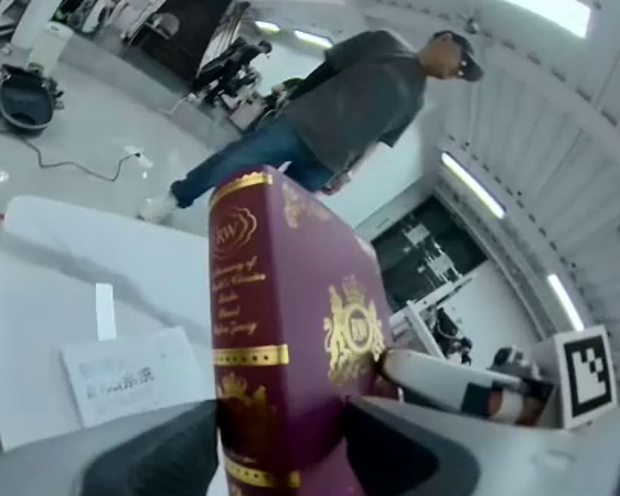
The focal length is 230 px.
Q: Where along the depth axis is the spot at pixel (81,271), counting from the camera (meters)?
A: Approx. 0.248 meters.
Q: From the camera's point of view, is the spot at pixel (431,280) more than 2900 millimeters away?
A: Yes.
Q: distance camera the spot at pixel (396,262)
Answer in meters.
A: Approx. 4.961 meters.
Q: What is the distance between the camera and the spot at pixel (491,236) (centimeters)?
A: Approx. 379.4 centimeters.
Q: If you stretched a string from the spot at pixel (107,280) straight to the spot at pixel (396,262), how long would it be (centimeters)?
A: Approx. 518.7 centimeters.
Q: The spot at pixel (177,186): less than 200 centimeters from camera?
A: Yes.
